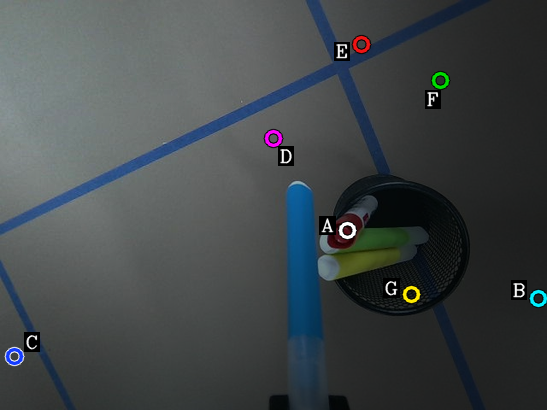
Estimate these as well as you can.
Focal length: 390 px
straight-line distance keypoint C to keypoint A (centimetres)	42.2
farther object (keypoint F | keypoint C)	keypoint C
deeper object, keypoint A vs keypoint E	keypoint E
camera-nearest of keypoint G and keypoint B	keypoint G
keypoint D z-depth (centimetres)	35.3
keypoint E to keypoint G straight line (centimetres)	20.5
